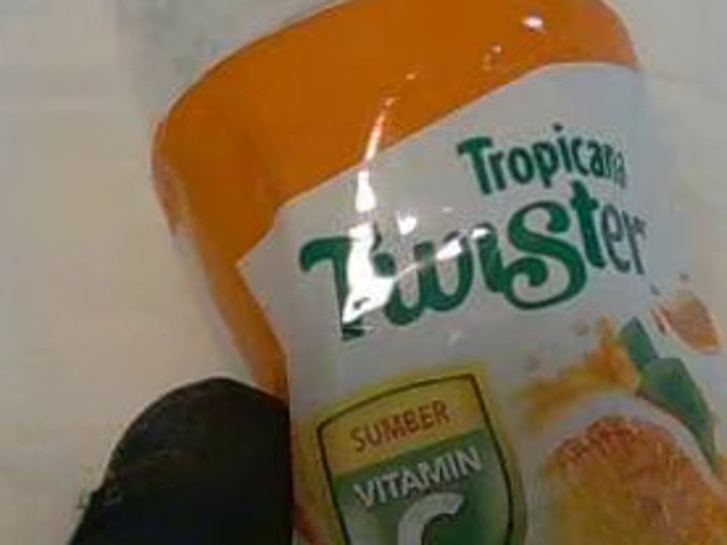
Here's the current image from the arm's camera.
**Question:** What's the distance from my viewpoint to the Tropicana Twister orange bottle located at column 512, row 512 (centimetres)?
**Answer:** about 8.3 centimetres

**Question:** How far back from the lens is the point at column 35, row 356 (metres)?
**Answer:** about 0.118 metres

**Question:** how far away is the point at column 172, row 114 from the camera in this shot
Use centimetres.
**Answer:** about 11.3 centimetres

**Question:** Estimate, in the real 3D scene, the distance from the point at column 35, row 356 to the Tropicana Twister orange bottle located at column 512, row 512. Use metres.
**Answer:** about 0.058 metres

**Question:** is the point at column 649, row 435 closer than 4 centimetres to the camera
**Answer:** nope

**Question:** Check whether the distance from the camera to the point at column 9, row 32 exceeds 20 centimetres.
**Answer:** nope

